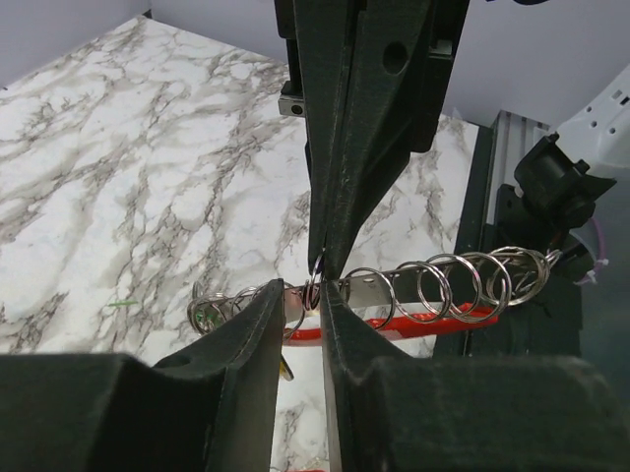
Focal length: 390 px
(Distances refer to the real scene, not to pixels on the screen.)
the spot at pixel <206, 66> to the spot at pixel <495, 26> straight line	19.5 in
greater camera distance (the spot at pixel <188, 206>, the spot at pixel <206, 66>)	the spot at pixel <206, 66>
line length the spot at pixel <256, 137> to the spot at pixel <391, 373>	23.2 in
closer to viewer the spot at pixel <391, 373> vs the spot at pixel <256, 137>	the spot at pixel <391, 373>
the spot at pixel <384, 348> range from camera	3.3 in
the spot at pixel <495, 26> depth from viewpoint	24.1 in
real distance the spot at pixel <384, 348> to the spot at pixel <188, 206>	17.6 in
